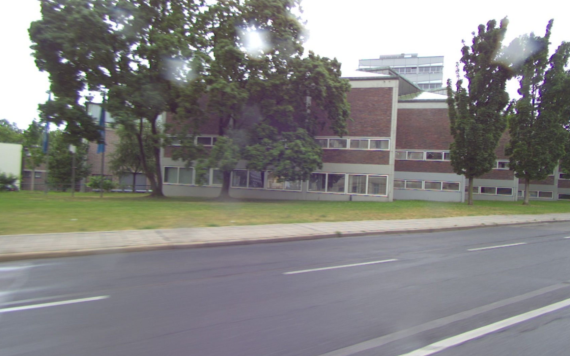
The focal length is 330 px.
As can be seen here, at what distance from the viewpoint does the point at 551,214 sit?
1996 centimetres

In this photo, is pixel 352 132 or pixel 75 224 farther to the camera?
pixel 352 132

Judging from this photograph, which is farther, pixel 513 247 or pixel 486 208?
pixel 486 208

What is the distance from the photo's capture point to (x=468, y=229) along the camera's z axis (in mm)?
13391

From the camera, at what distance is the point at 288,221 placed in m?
12.5

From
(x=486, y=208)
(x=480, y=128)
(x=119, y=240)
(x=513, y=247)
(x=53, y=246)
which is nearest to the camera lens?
(x=53, y=246)

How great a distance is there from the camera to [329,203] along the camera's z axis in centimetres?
1858

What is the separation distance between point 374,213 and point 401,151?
19.8 m

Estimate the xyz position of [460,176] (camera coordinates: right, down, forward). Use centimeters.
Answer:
(1704, -17, 3262)

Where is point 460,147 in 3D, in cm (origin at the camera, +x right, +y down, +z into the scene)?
(1386, -230, 2653)

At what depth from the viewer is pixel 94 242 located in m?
7.63

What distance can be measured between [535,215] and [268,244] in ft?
57.6

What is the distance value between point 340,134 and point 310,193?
6.84 metres

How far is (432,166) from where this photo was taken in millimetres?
33270

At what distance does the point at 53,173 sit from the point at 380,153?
1754 inches

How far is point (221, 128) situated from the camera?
25.4 metres

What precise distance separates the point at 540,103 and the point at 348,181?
63.8 ft

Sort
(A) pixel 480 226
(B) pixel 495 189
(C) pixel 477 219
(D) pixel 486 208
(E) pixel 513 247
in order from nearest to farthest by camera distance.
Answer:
(E) pixel 513 247 < (A) pixel 480 226 < (C) pixel 477 219 < (D) pixel 486 208 < (B) pixel 495 189

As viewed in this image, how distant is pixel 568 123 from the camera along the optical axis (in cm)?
3701

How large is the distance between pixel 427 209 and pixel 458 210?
7.15ft

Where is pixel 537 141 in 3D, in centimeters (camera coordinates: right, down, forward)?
(2297, -323, 3071)

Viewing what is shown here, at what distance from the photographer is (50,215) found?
1045 centimetres

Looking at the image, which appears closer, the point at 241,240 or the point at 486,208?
the point at 241,240
